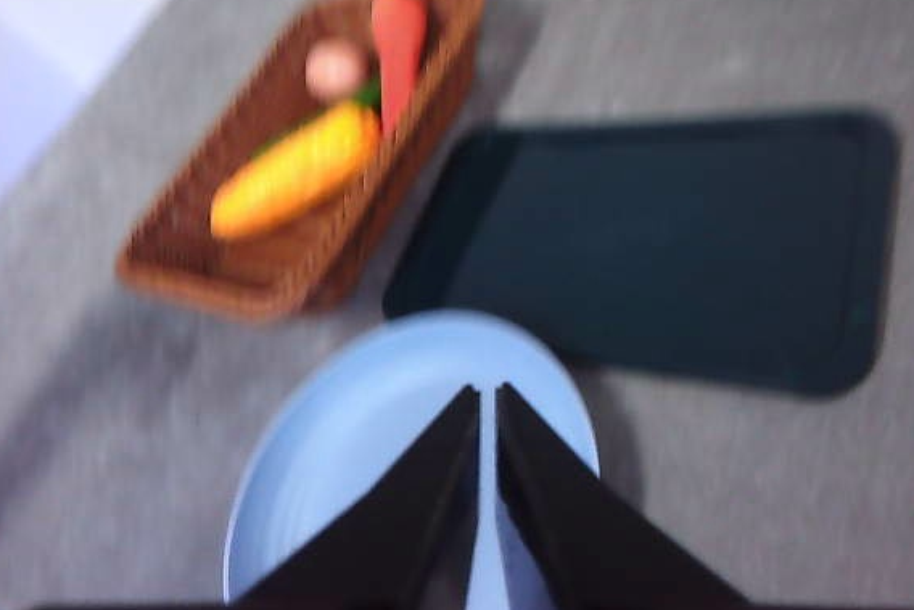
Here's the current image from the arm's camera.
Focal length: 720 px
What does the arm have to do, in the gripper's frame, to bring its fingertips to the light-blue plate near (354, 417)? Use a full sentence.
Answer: Measured from the fingertips in the gripper frame, the light-blue plate lies 7 centimeters left, 17 centimeters down and 23 centimeters forward.
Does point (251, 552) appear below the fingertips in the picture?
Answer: Yes.
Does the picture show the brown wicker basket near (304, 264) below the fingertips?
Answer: No.
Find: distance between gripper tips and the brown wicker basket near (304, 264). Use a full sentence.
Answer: From the end effector fingertips to the brown wicker basket it is 30 centimeters.
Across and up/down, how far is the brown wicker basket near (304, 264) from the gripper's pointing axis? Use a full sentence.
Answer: To center the brown wicker basket near (304, 264) on the tool axis, the gripper moves 10 centimeters left and 9 centimeters down.
